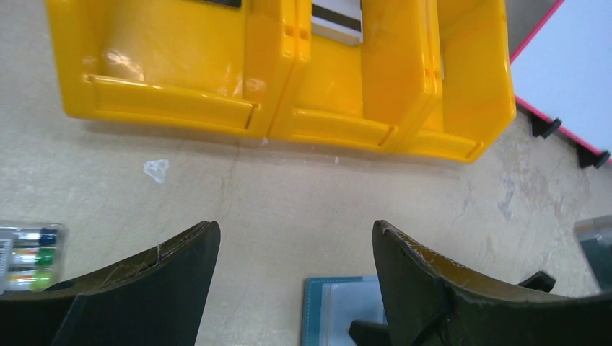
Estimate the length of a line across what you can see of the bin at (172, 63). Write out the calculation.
True span ≈ 12.1 cm
Opposite edges: (58, 68), (290, 68)
Apparent span = 290 − 58 = 232 px
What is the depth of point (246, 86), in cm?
24.2
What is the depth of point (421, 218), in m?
0.331
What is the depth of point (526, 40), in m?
0.368
